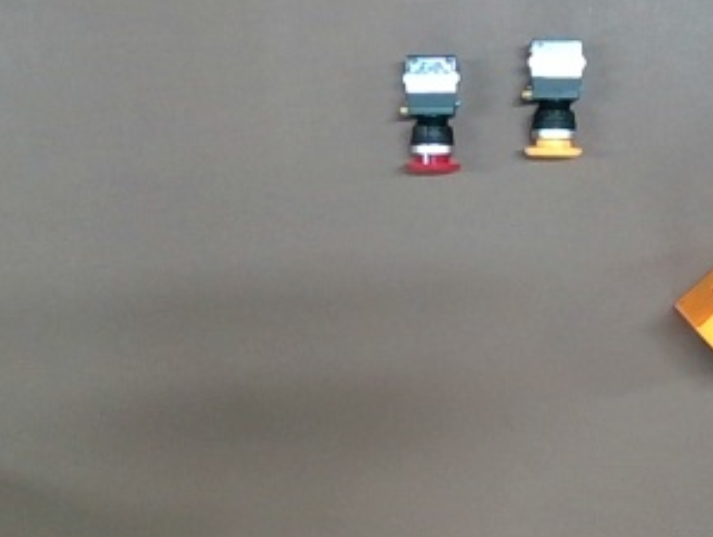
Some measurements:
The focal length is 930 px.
Quick one: depth of pixel [15, 79] in inches? Return JSON.
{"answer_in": 26}
Give the depth of pixel [25, 430] relative to the camera. In inches, please. Return JSON.
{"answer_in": 28}
Estimate the camera's range to pixel [277, 414]. In inches, please. Return JSON.
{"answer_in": 27}
How far would I have to move to get from pixel [494, 321] to pixel [432, 39] in a straight line in inches? Return JSON.
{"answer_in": 8}
